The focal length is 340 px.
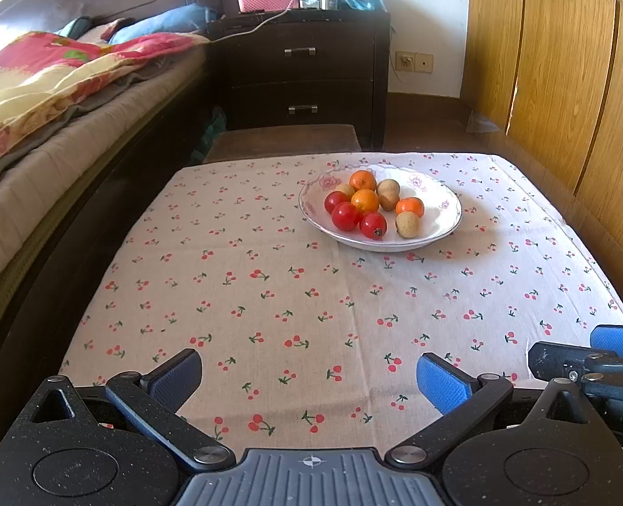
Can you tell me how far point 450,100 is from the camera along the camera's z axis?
4.455 ft

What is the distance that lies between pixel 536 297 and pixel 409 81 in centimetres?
134.0

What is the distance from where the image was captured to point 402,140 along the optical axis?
3.990 feet

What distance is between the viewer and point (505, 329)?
262 mm

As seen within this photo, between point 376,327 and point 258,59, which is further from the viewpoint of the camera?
point 258,59

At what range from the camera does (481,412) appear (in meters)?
0.071

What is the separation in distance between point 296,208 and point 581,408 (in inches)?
15.27

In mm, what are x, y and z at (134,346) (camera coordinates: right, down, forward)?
(-155, 80, 257)

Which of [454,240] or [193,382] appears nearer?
[193,382]

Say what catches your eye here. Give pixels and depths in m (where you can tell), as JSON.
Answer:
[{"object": "dark stool", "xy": [285, 138], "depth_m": 0.614}, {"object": "white plate", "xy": [440, 225]}, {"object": "bed", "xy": [43, 123], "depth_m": 0.295}, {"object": "dark nightstand", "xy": [304, 73], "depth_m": 0.954}]

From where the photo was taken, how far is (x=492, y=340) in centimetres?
25.5

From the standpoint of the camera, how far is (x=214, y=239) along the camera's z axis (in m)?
0.373

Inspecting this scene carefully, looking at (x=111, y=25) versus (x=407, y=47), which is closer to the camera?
(x=111, y=25)

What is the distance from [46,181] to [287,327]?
306mm

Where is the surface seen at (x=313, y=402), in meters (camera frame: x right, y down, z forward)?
(0.002, 0.107, 0.225)

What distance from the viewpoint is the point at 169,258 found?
348 millimetres

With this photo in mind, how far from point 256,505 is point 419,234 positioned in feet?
1.126

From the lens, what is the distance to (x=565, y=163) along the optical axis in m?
0.740
